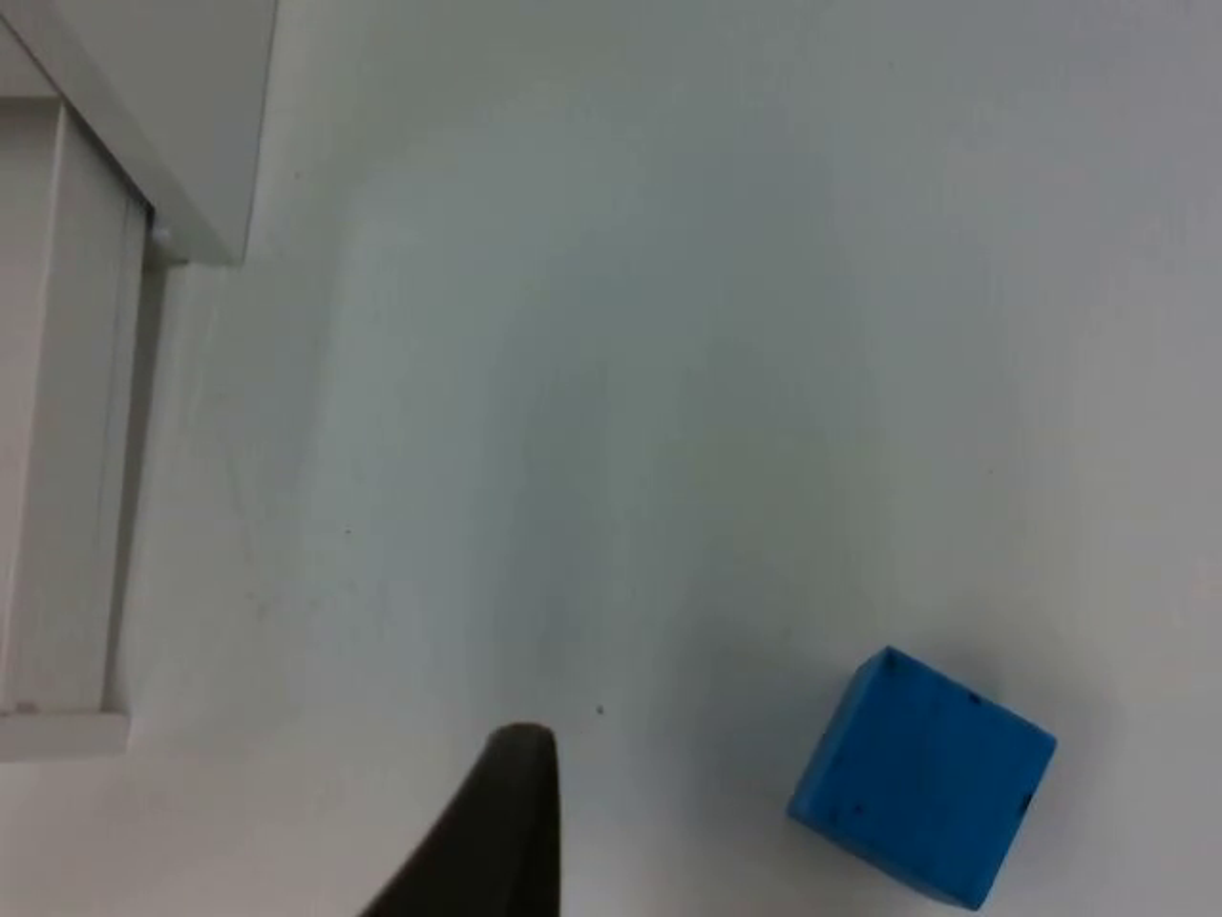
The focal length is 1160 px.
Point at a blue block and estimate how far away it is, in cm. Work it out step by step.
Position in the image: (923, 774)
Edges: (878, 867), (969, 692)
Apparent size = sqrt((969 - 878)^2 + (867 - 692)^2) = 197 px
Physical size: about 5.1 cm
Distance = focal length * physical size / apparent size = 1160 * 5.1 / 197 = 30.0 cm
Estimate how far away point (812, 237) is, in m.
0.408
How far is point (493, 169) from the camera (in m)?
0.422
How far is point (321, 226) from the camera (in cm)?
41.7
